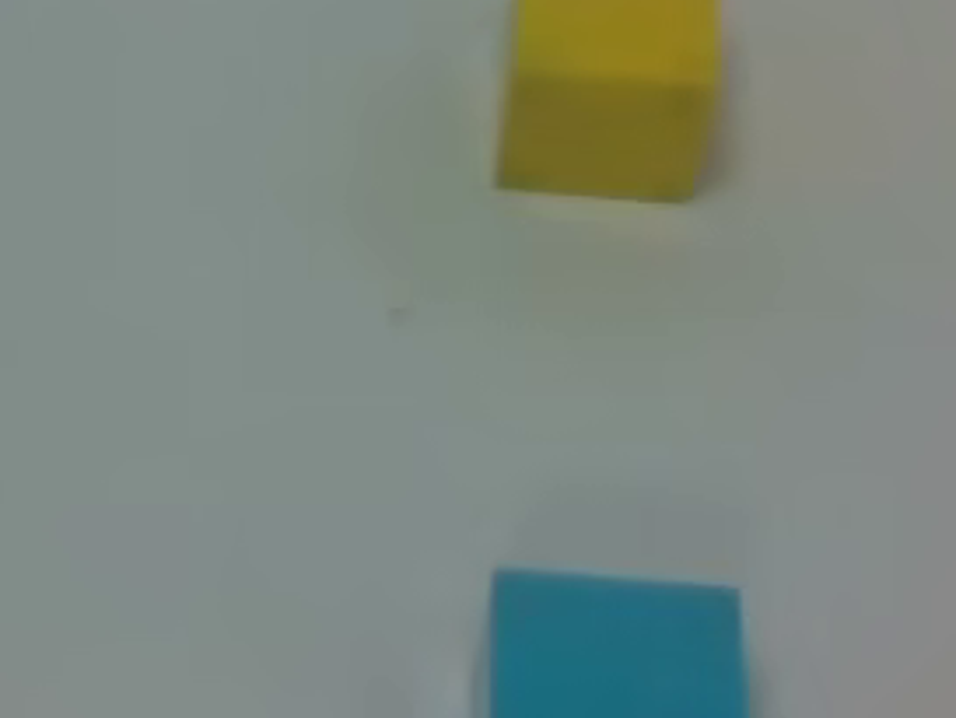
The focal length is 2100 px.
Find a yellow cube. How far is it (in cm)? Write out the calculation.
Position in the image: (614, 47)
Endpoints: (509, 52), (718, 75)
Size in the image = sqrt((718 - 509)^2 + (75 - 52)^2) = 210 px
Real size: about 4.0 cm
Depth = focal length * real size / size in the image = 2100 * 4.0 / 210 = 40.0 cm
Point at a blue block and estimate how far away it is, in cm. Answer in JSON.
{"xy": [614, 698], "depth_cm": 32.7}
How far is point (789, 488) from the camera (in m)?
0.389
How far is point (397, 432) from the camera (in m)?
0.397
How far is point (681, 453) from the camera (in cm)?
39.3
